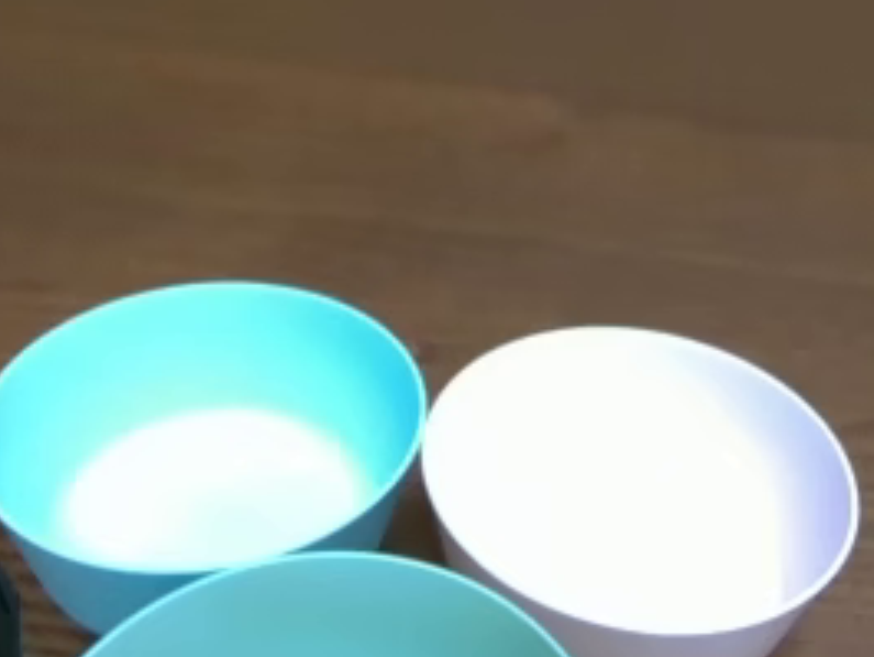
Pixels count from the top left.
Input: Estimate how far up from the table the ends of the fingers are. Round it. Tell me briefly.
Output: The tips are 7 inches up.
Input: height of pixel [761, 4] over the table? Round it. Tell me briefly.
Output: It's 3 inches up.
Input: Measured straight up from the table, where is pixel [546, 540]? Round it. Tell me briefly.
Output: It's 0 inches up.
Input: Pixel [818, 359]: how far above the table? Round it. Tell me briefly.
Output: It's 0 inches up.
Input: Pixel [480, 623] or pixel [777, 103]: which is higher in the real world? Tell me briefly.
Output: It's pixel [480, 623].
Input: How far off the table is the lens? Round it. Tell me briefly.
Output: It's 10 inches up.
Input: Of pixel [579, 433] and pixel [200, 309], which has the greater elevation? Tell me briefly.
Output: Pixel [200, 309] is higher.
